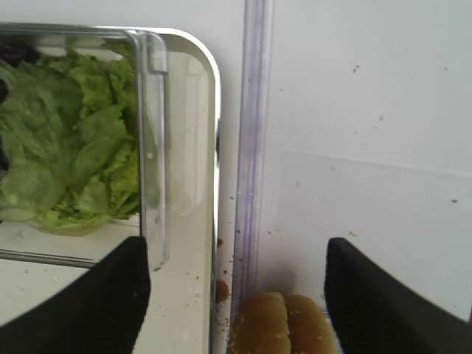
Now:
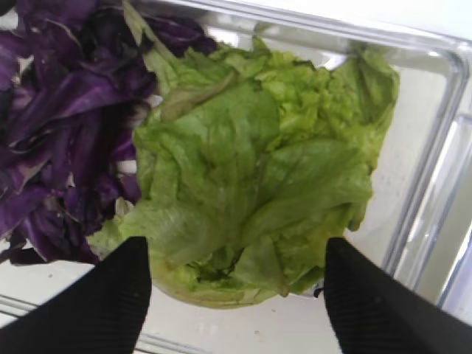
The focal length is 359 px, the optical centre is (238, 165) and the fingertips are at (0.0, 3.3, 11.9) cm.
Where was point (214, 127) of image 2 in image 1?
[27, 102]
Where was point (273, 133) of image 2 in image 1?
[76, 104]
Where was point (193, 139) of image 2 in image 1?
[17, 113]
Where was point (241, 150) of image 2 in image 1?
[51, 116]
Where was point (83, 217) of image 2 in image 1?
out of view
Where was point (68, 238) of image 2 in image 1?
out of view
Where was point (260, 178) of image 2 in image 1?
[79, 136]
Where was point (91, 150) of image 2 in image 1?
out of view
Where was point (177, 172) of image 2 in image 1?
[19, 139]
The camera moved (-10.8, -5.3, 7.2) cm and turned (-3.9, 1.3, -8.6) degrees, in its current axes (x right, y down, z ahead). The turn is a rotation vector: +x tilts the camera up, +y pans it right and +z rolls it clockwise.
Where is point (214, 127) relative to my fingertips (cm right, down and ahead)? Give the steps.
Same point in image 1: (27, 102)
Lens distortion: small
With the camera's turn undone = (27, 102) rotated by (3.9, -1.3, 8.6) degrees = (26, 43)
Parallax in x = 26 − 214 = -188 px
Pixels from centre = 26 − 238 = -212 px
Depth = (focal length × move right − pixels from centre × move ahead) ÷ parallax = (359 × (-10.8) − (-212) × 7.2) ÷ (-188) = (-3877.2 − (-1526.4)) ÷ (-188) = -2350.8 ÷ (-188) = 12.5 cm
Right of the camera = (x − centre x) × depth ÷ focal length = (214 − 238) × 12.5 ÷ 359 = -0.8 cm
Down from the camera = (y − centre y) × depth ÷ focal length = (127 − 165) × 12.5 ÷ 359 = -1.3 cm
From the fingertips = (right, down, depth) − fingertips = (-0.8, -1.3, 12.5) − (0.0, 3.3, 11.9) = (-0.8, -4.6, 0.6) cm
Would closing now pinch that exact spot? no
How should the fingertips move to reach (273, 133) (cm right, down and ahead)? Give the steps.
Same point in image 1: (76, 104)
Lens distortion: small
With the camera's turn undone = (76, 104) rotated by (3.9, -1.3, 8.6) degrees = (77, 53)
Parallax in x = 77 − 273 = -196 px
Pixels from centre = 77 − 238 = -161 px
Depth = (focal length × move right − pixels from centre × move ahead) ÷ parallax = (359 × (-10.8) − (-161) × 7.2) ÷ (-196) = (-3877.2 − (-1159.2)) ÷ (-196) = -2718 ÷ (-196) = 13.9 cm
Right of the camera = (x − centre x) × depth ÷ focal length = (273 − 238) × 13.9 ÷ 359 = 1.4 cm
Down from the camera = (y − centre y) × depth ÷ focal length = (133 − 165) × 13.9 ÷ 359 = -1.2 cm
From the fingertips = (right, down, depth) − fingertips = (1.4, -1.2, 13.9) − (0.0, 3.3, 11.9) = (1.4, -4.5, 2.0) cm
Would closing now pinch that exact spot? no
